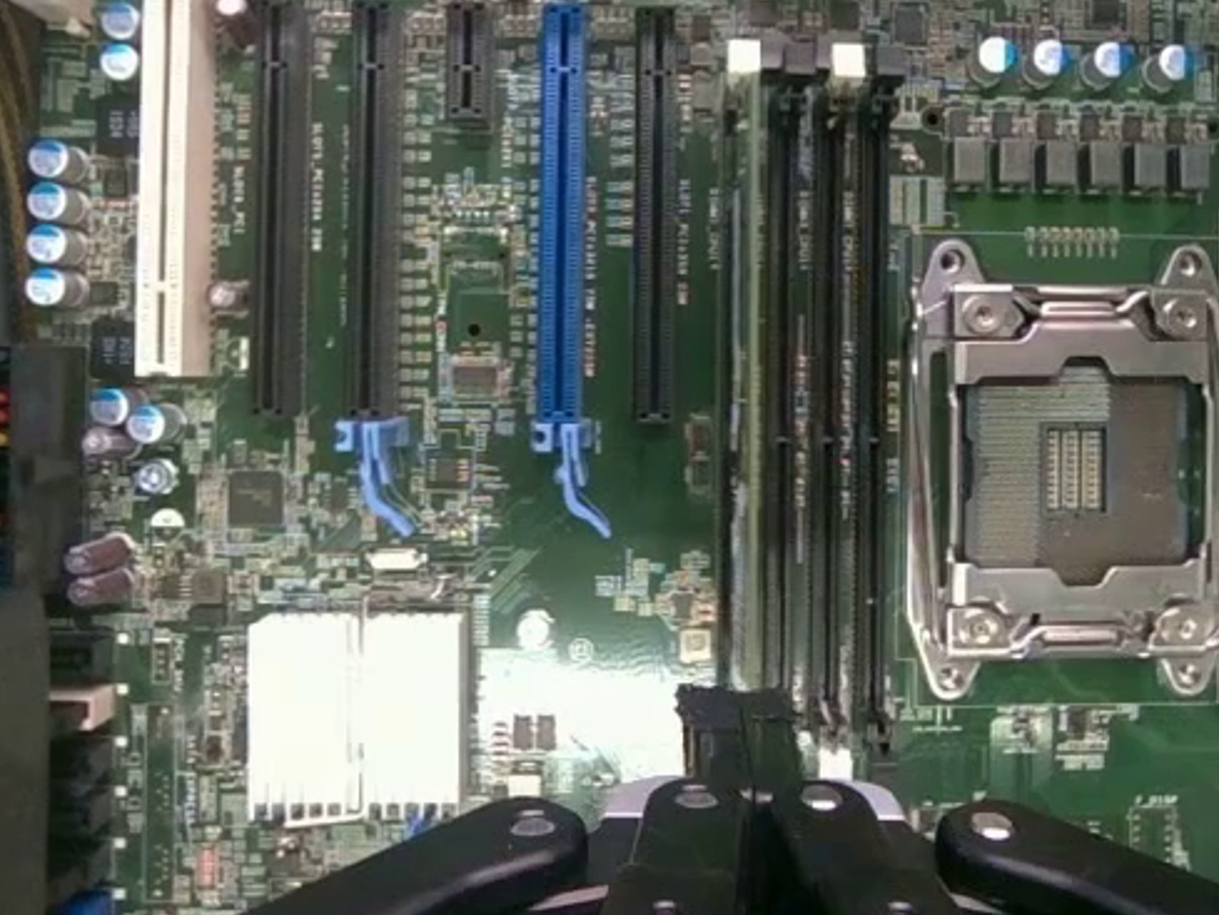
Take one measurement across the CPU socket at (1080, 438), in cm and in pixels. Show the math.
Actual size ~ 8.2 cm
Edges: (1078, 287), (1085, 654)
Size in the image = sqrt((1085 - 1078)**2 + (654 - 287)**2) = 367 px
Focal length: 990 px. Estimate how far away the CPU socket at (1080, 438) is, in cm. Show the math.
Depth = focal length * actual size / size in the image = 990 * 8.2 / 367 = 22.1 cm
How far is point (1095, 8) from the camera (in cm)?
22.5
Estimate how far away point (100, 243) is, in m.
0.213
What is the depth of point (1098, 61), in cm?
21.8
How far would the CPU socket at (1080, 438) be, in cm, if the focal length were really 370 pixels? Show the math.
Depth = focal length * actual size / size in the image = 370 * 8.2 / 367 = 8.3 cm
